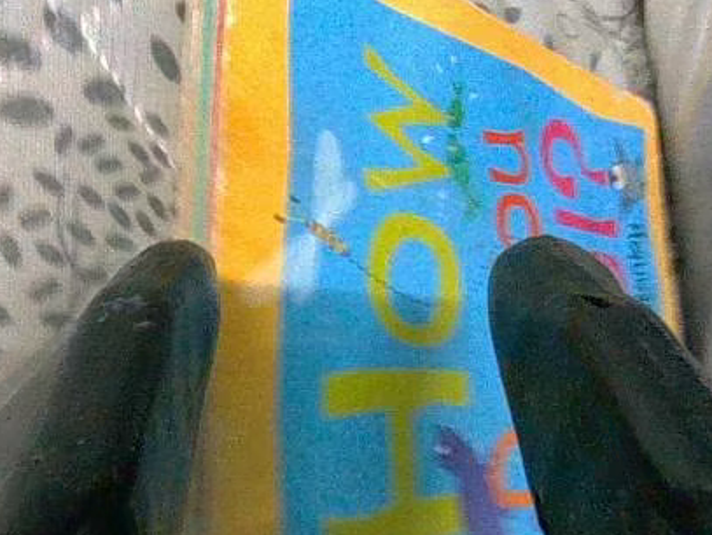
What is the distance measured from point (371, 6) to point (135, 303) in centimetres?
9.0

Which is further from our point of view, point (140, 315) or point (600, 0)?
point (600, 0)

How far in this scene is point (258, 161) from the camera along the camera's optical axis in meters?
0.12

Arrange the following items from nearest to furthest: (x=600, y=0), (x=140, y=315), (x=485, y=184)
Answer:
1. (x=140, y=315)
2. (x=485, y=184)
3. (x=600, y=0)

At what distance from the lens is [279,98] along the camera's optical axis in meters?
0.12

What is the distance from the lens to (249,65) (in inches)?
4.66

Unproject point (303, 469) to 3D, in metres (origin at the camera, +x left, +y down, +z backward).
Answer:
(0.009, 0.033, -0.116)

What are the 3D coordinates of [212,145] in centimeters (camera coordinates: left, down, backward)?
(2.3, -2.0, -11.3)

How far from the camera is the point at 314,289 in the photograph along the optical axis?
124 mm

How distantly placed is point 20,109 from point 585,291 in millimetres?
83

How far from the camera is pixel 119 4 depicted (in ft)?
0.37

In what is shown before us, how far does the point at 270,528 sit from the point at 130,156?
0.06m

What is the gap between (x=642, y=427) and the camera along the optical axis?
0.218 ft

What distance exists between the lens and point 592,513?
7.5 centimetres

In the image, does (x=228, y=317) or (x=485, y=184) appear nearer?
(x=228, y=317)

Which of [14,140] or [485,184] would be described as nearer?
[14,140]

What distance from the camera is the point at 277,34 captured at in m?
0.12

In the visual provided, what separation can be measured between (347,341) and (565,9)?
0.487 feet

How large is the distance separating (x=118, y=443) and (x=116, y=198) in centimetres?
5.5

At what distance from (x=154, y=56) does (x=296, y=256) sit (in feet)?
0.14

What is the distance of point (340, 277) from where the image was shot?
0.13m

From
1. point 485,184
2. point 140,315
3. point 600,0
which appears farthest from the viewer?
point 600,0

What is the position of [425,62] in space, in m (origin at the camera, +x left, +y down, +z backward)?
(-0.015, -0.046, -0.158)
